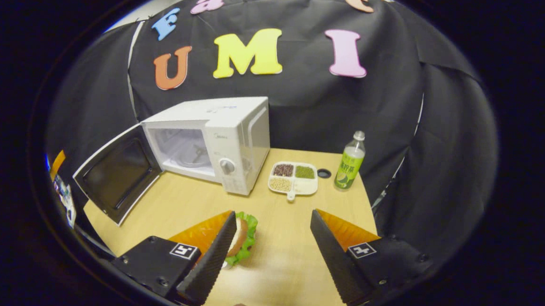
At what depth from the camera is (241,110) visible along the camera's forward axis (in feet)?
1.34

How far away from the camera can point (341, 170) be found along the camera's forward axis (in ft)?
1.34

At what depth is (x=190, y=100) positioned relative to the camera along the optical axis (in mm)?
721

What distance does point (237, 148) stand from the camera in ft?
1.10

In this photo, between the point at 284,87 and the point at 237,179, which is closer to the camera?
the point at 237,179

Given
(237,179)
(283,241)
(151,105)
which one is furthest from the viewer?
(151,105)

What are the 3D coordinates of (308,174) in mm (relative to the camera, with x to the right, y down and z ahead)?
(124, 86, 509)

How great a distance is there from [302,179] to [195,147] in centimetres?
47.9

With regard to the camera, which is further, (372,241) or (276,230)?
(276,230)

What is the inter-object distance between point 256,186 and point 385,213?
86.6 cm

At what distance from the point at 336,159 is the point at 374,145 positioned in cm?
26.7

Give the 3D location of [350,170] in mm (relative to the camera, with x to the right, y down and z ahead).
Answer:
(217, 54, 383)

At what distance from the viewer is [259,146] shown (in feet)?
1.63

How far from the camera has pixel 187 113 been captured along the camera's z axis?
1.429 ft

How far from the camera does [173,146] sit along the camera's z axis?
57.5 cm

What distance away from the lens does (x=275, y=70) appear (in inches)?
23.23

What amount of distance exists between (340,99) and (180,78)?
2.762 ft

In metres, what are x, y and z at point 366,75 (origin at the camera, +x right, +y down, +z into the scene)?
(0.424, -0.395, 0.496)

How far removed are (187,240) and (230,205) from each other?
34.5cm

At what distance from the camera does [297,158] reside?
24.58 inches

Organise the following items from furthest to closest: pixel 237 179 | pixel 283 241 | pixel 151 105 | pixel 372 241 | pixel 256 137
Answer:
1. pixel 151 105
2. pixel 256 137
3. pixel 237 179
4. pixel 283 241
5. pixel 372 241

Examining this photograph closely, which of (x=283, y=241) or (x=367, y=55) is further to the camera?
(x=367, y=55)

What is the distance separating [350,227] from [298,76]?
66.7cm
